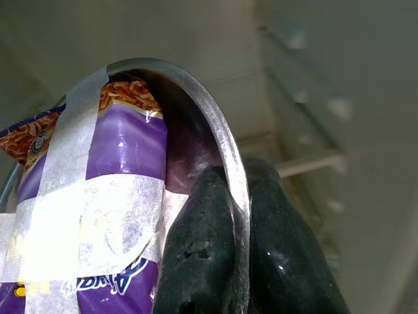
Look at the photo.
[INFO] farther from lens, pixel column 195, row 189 or the purple snack packet near column 117, row 170: purple snack packet near column 117, row 170
[INFO] closest to lens, pixel column 303, row 41 or pixel column 104, row 183: pixel column 104, row 183
[INFO] pixel column 5, row 270 distance from viewpoint (cm): 11
[INFO] pixel column 152, row 211 depth (from camera) (cm): 10
